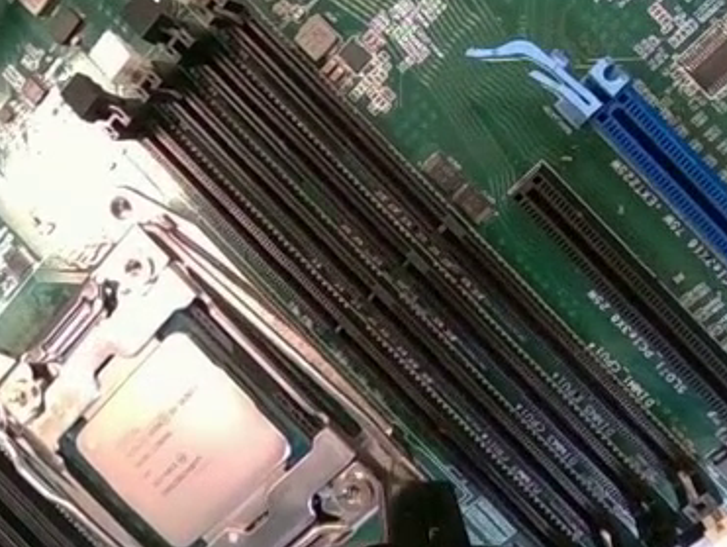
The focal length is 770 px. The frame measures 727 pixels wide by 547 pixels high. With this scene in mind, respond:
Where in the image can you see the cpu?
(187, 436)

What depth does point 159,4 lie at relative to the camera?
0.476 ft

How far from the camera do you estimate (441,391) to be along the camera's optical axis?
0.535 feet

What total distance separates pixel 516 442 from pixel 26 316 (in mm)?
119

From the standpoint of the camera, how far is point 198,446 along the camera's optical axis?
17.4 centimetres

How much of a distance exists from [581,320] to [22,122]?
13.2 centimetres

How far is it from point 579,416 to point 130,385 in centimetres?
9.9

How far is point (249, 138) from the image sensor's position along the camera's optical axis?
0.164 metres

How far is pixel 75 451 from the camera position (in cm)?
18.3

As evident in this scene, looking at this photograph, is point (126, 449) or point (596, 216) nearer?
point (596, 216)

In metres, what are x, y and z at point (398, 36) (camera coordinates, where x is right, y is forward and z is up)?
(0.007, 0.156, 0.047)

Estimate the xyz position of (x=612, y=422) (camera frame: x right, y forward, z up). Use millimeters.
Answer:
(51, 157, -31)

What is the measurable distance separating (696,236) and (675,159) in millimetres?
20

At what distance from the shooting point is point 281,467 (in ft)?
0.561

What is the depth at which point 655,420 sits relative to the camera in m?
0.158

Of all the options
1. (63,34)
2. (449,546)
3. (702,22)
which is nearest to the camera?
(449,546)

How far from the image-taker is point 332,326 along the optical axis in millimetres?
165

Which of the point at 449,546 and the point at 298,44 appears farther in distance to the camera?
the point at 298,44
